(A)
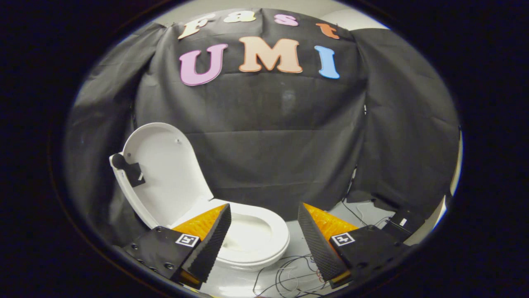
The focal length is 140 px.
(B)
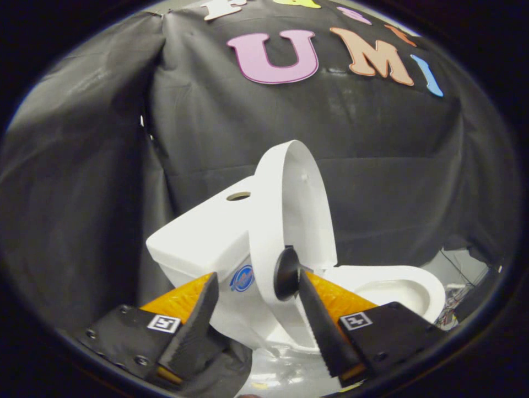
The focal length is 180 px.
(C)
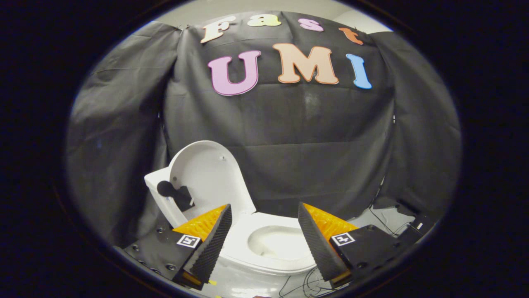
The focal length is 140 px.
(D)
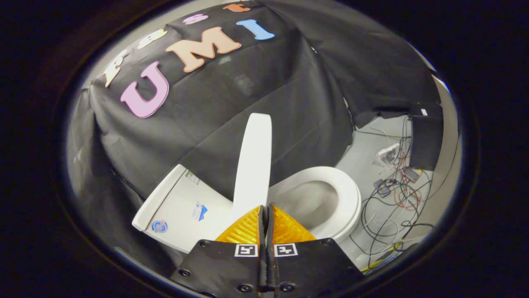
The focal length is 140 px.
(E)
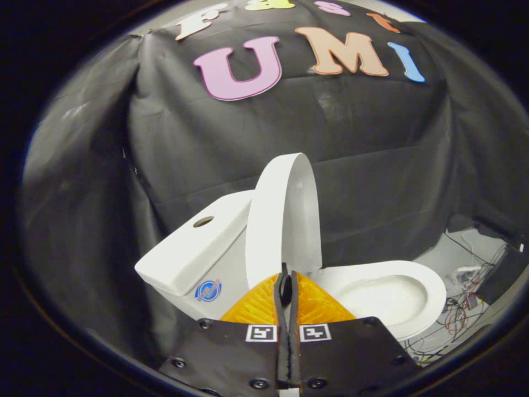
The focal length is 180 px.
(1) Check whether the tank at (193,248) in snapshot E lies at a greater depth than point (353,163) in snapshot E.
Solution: No
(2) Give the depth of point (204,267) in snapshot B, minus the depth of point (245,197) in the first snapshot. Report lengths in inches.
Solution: -26.1 in
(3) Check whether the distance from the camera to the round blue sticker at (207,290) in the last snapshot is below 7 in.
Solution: No
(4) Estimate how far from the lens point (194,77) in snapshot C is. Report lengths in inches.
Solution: Approximately 23.3 in
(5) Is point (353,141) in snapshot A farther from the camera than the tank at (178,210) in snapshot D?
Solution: Yes
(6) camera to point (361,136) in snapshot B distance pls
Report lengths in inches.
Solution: Approximately 21.3 in
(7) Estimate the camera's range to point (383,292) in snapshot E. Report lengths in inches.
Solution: Approximately 14.5 in
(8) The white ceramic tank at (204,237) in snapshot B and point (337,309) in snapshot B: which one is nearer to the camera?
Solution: Point (337,309) in snapshot B
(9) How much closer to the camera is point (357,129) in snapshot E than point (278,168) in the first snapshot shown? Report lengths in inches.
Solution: 9.8 in
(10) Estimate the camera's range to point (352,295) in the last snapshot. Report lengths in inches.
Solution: Approximately 15.9 in
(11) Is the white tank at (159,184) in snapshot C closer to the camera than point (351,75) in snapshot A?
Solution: Yes
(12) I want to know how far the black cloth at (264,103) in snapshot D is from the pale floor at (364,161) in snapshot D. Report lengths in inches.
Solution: Approximately 29.9 in
